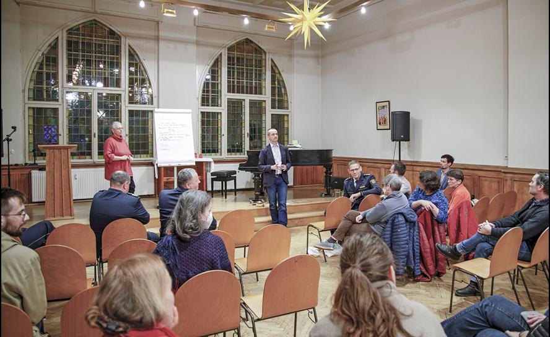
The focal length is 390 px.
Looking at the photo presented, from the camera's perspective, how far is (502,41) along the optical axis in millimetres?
6496

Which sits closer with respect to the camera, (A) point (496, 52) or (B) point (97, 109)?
(A) point (496, 52)

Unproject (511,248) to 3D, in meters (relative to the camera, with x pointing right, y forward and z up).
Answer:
(1.88, 3.14, -0.64)

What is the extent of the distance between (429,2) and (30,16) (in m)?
7.82

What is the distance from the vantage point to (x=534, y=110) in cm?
602

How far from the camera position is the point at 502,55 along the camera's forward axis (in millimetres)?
6504

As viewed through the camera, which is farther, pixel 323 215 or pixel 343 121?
pixel 343 121

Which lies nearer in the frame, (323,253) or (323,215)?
(323,253)

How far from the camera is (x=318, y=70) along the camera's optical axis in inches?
425

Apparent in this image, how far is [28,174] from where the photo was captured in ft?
25.3

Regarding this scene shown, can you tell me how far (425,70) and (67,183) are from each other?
6.78 meters

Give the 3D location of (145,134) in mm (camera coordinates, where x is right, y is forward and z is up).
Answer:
(-2947, 8969, 767)

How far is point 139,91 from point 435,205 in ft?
23.0

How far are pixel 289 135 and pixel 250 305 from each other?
825 cm

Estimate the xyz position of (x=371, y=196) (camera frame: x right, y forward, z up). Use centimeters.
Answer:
(121, 493, -35)

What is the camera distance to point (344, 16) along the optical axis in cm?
979

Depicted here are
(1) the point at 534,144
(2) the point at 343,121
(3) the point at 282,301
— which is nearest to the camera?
(3) the point at 282,301

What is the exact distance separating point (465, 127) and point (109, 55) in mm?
7354

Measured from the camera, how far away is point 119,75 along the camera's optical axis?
28.4 ft

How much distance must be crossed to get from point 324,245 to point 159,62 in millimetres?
6113

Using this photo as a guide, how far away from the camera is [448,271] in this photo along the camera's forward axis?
14.7 ft

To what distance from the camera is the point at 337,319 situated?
1469 millimetres

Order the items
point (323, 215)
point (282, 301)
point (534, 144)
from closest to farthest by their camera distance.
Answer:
point (282, 301), point (534, 144), point (323, 215)
